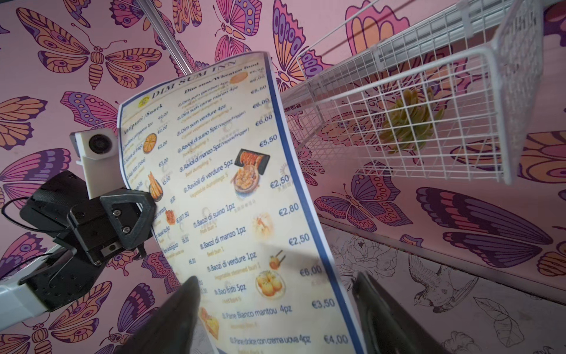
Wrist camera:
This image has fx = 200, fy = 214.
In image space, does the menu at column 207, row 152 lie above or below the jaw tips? In the photo, the menu at column 207, row 152 is above the jaw tips.
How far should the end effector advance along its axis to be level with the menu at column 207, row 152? Looks like 76 millimetres.
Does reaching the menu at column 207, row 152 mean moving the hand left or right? The answer is left.
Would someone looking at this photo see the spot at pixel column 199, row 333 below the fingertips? Yes.
